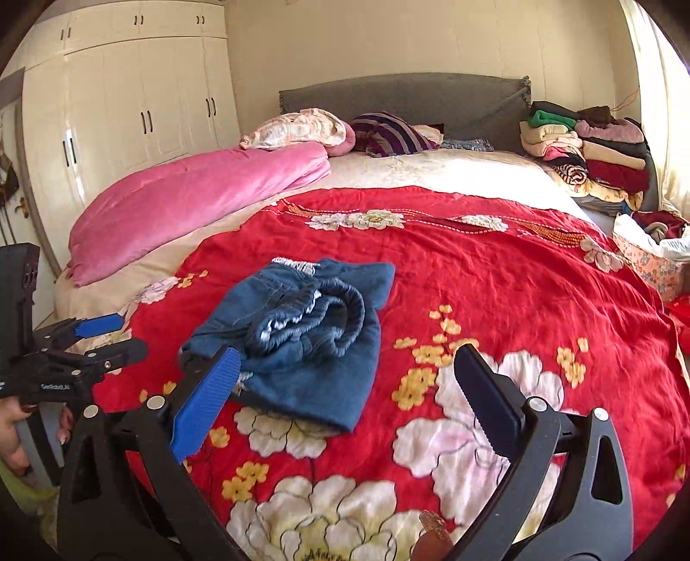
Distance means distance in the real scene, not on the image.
How distant is the spot at pixel (456, 243) from the spot at pixel (344, 46)?
About 238.6 cm.

When you look at this picture and think about how far things are from the camera, which would you say is nearer, the spot at pixel (344, 46) or the spot at pixel (211, 455)?
The spot at pixel (211, 455).

From the camera, how far is the spot at pixel (456, 253)?
About 39.0 cm.

Depth comparison between the spot at pixel (456, 243) and the spot at pixel (493, 399): which is farther?
The spot at pixel (456, 243).

The spot at pixel (255, 67) — depth?
About 207.8 cm.

Where along the depth axis is the spot at pixel (481, 253), counting from the camera?
About 38.5 cm.

